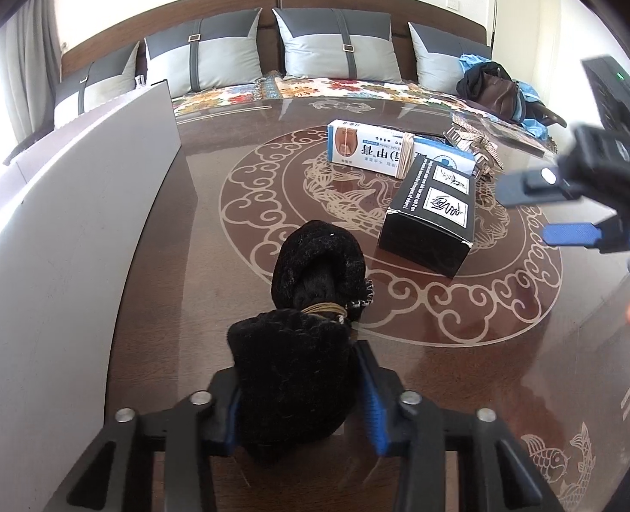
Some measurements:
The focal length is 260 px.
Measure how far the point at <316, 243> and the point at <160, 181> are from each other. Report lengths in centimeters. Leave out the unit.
20.9
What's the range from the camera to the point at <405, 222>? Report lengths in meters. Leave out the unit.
0.150
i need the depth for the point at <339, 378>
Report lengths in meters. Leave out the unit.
0.090
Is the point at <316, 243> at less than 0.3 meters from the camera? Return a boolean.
True
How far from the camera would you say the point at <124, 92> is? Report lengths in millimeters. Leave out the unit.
830
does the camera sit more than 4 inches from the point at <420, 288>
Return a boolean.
True
